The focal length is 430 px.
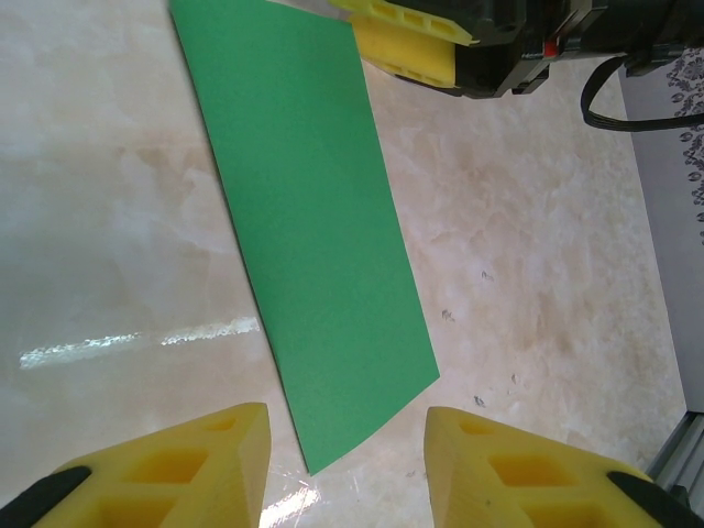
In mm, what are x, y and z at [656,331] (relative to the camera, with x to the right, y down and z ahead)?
(378, 77, 520)

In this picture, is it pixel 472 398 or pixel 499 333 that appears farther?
pixel 499 333

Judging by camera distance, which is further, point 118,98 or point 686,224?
point 686,224

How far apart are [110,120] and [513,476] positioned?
15.1 cm

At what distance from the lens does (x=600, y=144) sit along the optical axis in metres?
0.485

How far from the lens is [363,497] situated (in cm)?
18.7

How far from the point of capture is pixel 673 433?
0.504 m

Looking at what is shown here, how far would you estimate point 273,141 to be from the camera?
18.4cm

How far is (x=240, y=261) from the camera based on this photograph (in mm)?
165

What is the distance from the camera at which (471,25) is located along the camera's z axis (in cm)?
16.0

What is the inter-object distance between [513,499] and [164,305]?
12.1cm

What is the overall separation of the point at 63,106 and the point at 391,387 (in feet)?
0.562

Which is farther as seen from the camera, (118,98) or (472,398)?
(472,398)

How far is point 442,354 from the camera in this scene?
0.784 ft

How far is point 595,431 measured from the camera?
1.178ft

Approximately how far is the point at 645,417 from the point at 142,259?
51.3 cm

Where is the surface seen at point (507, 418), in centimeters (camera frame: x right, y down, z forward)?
(10.3, 9.6, 27.3)

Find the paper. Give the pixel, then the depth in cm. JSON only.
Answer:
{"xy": [320, 253], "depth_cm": 19.2}
